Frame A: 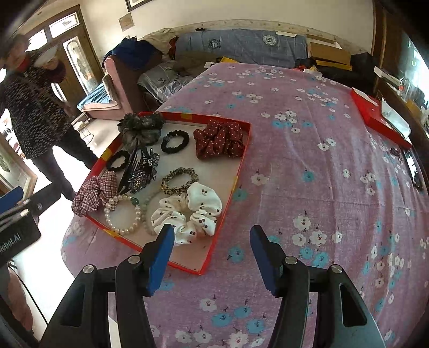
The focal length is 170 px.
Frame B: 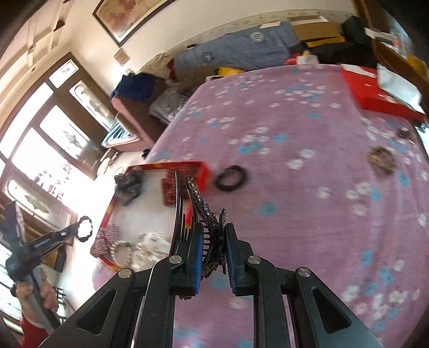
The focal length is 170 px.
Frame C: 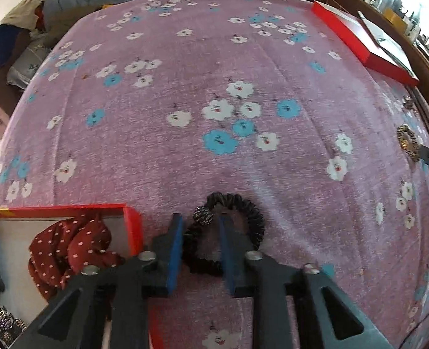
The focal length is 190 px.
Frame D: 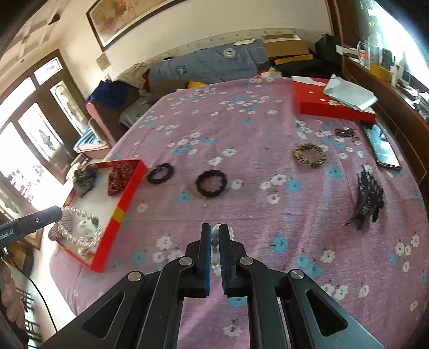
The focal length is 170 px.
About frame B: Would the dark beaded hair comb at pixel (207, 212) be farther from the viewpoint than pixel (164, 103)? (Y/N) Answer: N
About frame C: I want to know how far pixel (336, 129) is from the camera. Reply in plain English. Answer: About 164mm from the camera.
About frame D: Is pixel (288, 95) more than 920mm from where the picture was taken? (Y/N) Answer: N
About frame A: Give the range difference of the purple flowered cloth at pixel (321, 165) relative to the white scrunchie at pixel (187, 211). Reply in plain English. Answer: 45mm, approximately.
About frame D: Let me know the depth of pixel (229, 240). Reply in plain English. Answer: It's roughly 98mm from the lens.
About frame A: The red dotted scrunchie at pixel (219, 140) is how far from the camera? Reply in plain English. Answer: Around 261mm.
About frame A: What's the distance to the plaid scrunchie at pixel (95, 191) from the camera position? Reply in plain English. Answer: Depth: 230mm.
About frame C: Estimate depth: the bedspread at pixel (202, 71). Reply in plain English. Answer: I'd estimate 182mm.
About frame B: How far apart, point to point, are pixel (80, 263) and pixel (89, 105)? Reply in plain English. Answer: Best guess: 3055mm.
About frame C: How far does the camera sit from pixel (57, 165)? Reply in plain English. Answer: Around 138mm.
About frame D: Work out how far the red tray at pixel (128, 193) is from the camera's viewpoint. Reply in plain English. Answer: 316mm from the camera.
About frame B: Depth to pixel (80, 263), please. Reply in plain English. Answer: About 1684mm.
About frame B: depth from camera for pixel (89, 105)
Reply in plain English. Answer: Its depth is about 2486mm.
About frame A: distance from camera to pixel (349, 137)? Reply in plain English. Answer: That's 283mm.
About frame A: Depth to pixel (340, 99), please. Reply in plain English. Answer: Around 380mm.
